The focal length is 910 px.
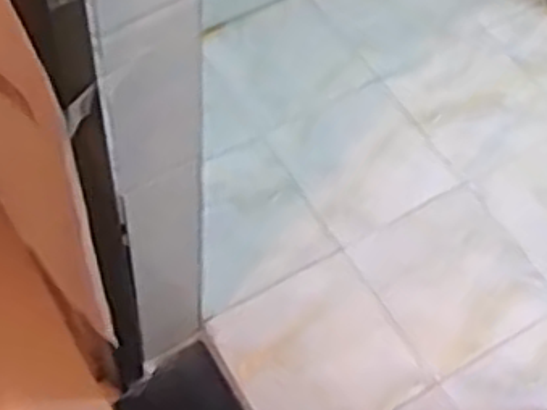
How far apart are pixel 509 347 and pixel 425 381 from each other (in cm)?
20.2

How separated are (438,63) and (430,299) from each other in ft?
1.999

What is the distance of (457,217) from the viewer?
187.5 centimetres

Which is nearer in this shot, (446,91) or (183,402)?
(183,402)

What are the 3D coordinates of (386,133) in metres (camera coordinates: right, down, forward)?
(0.246, -0.158, 1.989)

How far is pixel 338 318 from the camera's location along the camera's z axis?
67.36 inches

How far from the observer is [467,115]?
6.742ft

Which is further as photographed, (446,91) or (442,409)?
(446,91)

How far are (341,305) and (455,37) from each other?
2.752 ft

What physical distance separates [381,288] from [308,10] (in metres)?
0.702

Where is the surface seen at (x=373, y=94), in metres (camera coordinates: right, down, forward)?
(0.229, -0.253, 2.073)

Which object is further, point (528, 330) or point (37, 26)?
point (528, 330)

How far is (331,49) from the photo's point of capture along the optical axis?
6.930 ft

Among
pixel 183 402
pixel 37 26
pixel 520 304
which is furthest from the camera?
pixel 520 304

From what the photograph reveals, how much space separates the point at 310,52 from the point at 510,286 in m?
0.684

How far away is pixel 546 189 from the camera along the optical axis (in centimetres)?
195.6

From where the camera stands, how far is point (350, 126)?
1958 millimetres

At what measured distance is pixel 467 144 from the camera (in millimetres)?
2018

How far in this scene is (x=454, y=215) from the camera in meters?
1.877

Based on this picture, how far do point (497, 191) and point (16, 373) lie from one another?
1.063 meters

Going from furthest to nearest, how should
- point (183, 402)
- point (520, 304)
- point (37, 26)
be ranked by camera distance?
1. point (520, 304)
2. point (183, 402)
3. point (37, 26)

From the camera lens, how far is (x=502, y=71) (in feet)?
7.098

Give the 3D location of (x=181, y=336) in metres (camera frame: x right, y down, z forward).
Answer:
(-0.173, 0.245, 1.729)
